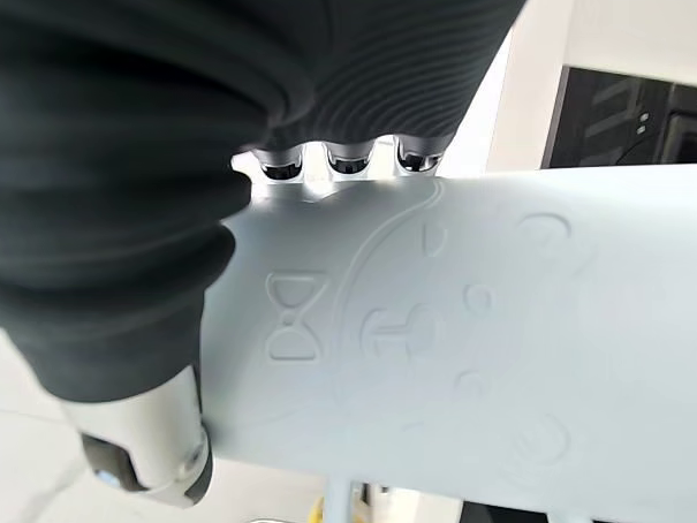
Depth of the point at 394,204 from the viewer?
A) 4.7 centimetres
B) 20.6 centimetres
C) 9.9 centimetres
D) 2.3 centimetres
C)
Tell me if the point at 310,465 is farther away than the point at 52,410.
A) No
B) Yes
A)
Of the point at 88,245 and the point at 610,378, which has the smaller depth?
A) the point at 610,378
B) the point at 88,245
B)
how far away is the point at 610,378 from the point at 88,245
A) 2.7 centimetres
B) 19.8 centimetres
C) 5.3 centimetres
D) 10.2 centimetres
D)
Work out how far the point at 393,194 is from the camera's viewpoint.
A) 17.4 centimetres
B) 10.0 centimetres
B)
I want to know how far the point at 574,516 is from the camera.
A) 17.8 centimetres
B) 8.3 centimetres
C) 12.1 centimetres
B)
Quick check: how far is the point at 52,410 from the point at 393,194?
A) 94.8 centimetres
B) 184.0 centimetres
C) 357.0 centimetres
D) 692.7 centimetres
A)
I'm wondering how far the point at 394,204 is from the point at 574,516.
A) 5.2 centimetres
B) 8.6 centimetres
B)
